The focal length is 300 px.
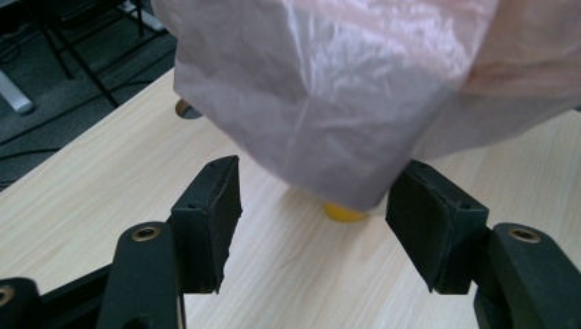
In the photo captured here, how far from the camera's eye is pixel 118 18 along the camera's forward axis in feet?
5.26

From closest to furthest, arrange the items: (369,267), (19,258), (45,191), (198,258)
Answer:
(198,258)
(369,267)
(19,258)
(45,191)

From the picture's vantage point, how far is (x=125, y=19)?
1.66 metres

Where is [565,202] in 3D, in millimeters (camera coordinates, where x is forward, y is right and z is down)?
(287, 269, 37)

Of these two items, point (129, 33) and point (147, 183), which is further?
point (129, 33)

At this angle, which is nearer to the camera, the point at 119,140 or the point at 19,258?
the point at 19,258

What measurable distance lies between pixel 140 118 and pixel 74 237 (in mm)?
159

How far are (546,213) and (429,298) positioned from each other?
0.488ft

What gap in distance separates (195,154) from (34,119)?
1371 millimetres

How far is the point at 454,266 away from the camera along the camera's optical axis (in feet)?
0.25

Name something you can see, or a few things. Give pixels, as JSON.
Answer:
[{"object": "hanging bag", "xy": [329, 88]}]

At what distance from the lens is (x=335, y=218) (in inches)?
11.25

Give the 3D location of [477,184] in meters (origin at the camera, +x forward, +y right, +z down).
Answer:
(0.303, 0.193, 0.021)

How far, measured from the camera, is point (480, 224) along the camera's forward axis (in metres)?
0.07

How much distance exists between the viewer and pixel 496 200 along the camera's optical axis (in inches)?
11.47

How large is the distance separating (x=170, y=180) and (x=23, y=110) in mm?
1429

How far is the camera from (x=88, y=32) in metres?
1.53

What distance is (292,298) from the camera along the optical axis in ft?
0.82
